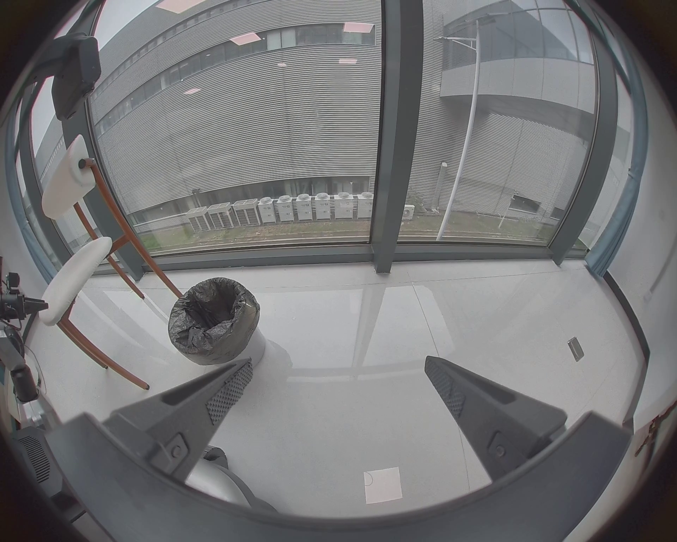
Q1. Along the optical axis, what's the offset from the surface at (239, 295) to the surface at (453, 143) (cm)? Format: JSON
A1. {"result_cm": 13.1}

Q2. How far back from the lens is the surface at (307, 172) (cm)? Format: JSON
A2. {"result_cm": 67.6}

Q3. Estimate the extra distance from the camera to the surface at (288, 224) compared with the surface at (251, 339). I need it in cm. Format: JSON
A3. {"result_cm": 36.9}

Q4. what depth is the surface at (329, 330) at
I need it in cm. Format: JSON
A4. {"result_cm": 62.8}

